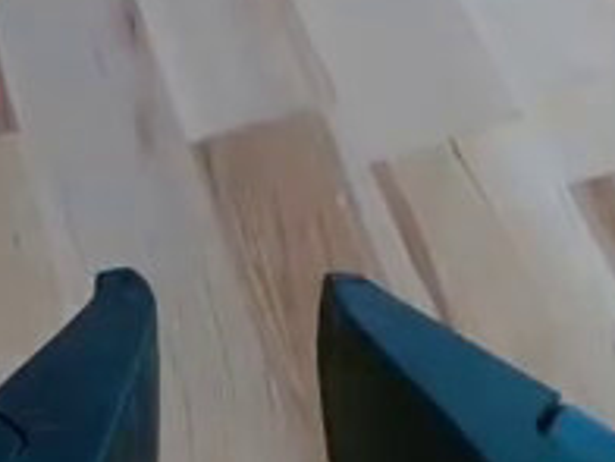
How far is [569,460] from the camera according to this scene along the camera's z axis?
0.233ft

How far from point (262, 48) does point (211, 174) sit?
0.044 m

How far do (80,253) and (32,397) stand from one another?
7.56 inches

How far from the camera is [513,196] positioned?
0.914 feet

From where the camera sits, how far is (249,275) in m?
0.263

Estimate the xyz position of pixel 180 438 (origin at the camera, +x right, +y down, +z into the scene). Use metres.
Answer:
(-0.031, 0.049, 0.244)

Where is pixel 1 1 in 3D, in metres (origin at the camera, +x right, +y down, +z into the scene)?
(-0.092, -0.069, 0.294)

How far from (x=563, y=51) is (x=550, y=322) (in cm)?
8.2

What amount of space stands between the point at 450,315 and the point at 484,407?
18.6 centimetres

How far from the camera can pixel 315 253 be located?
0.267m

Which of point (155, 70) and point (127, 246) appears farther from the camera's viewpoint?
point (155, 70)

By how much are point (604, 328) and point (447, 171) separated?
0.179ft

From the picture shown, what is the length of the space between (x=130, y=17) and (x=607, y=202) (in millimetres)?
141

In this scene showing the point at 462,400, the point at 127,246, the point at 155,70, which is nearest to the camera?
the point at 462,400

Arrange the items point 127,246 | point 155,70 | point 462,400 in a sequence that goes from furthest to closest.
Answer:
point 155,70 → point 127,246 → point 462,400

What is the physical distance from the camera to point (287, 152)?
0.917 ft

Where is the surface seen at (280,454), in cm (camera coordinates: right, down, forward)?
(-0.7, 5.1, 24.5)

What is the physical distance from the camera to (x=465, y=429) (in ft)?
0.244

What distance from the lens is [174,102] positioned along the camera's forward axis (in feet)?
0.929

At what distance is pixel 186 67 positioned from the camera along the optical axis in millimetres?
289

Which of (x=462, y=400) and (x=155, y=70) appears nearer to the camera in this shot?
(x=462, y=400)

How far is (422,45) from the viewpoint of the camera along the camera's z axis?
11.71 inches
